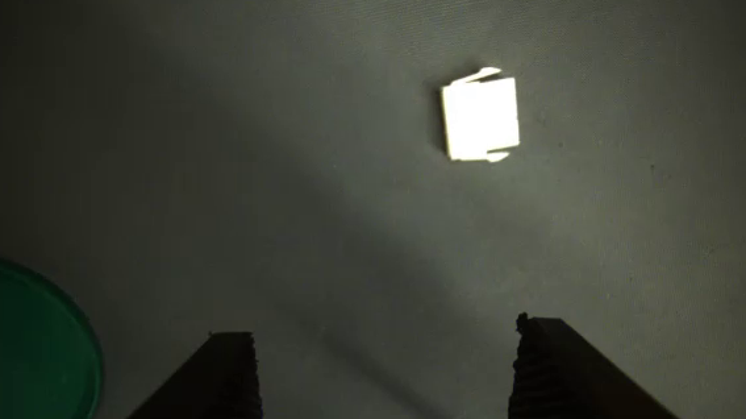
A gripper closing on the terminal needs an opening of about 2.3 centimetres.
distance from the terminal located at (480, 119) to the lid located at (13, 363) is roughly 17.5 centimetres
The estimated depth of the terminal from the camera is 25.5 centimetres.
